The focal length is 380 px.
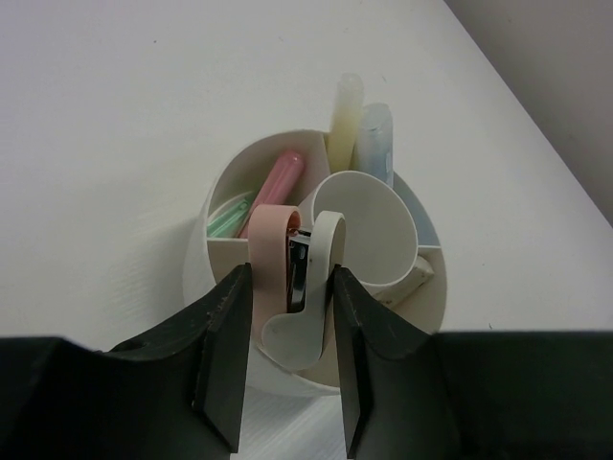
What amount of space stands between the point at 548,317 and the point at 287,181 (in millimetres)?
351

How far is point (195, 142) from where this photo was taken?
297 mm

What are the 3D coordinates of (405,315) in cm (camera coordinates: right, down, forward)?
(6.2, 5.5, 24.3)

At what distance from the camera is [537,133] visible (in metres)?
0.583

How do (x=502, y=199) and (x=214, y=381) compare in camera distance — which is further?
(x=502, y=199)

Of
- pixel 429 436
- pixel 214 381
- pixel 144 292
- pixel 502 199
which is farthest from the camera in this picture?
pixel 502 199

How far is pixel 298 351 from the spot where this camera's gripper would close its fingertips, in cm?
3.0

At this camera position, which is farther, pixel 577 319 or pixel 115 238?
pixel 577 319

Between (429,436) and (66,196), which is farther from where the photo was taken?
(66,196)

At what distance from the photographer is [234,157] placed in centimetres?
19.0

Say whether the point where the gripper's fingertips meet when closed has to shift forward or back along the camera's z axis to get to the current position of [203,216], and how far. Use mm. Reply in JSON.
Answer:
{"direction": "forward", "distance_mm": 22}

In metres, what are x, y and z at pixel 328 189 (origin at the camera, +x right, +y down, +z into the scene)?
(0.009, -0.020, 0.185)

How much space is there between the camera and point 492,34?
0.660 meters

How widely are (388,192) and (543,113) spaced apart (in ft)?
1.976

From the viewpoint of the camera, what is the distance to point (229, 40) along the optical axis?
1.181 ft

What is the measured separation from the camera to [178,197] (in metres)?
0.271

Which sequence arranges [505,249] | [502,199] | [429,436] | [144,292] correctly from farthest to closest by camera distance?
1. [502,199]
2. [505,249]
3. [144,292]
4. [429,436]

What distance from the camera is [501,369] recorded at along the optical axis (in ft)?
0.104

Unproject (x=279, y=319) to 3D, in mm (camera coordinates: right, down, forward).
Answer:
(-12, 35, 146)

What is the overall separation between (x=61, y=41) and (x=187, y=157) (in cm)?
12.7

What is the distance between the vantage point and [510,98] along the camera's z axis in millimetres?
591

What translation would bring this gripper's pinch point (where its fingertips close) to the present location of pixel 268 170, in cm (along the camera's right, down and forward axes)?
(-1.8, -5.5, 7.5)

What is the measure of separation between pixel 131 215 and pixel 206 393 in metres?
0.201

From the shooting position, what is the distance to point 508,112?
0.566 metres

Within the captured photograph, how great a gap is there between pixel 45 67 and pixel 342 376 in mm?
296

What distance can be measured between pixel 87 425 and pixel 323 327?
4.15 inches

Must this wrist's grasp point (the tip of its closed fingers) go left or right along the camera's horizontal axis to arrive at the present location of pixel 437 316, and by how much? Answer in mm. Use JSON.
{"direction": "right", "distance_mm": 81}
